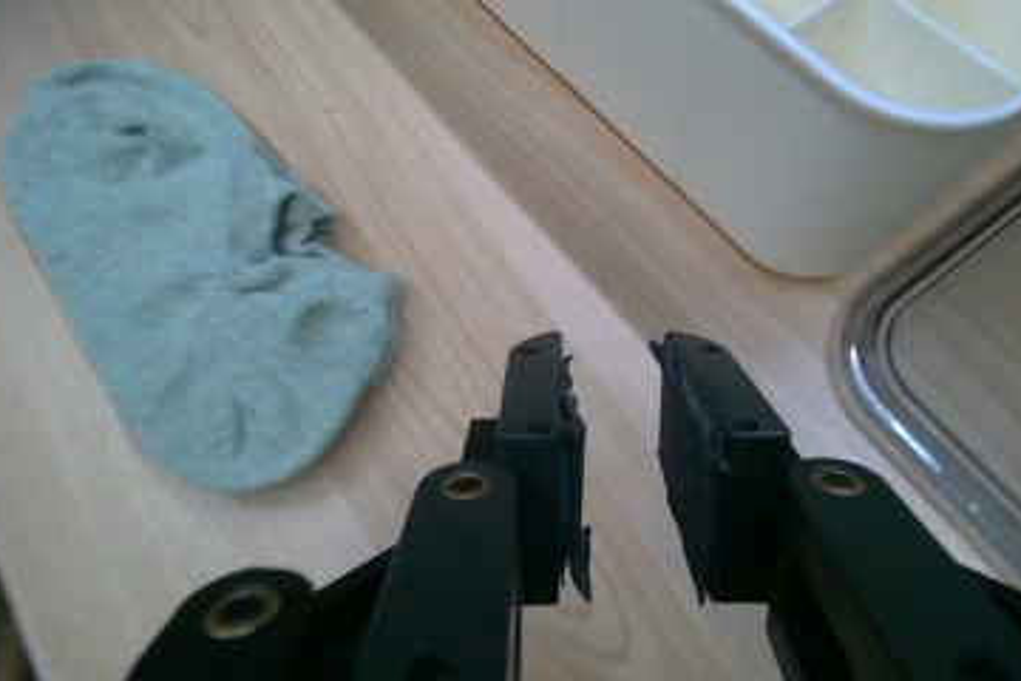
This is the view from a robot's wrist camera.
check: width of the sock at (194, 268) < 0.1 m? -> yes
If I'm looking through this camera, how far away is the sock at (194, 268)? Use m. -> Approximately 0.191 m.
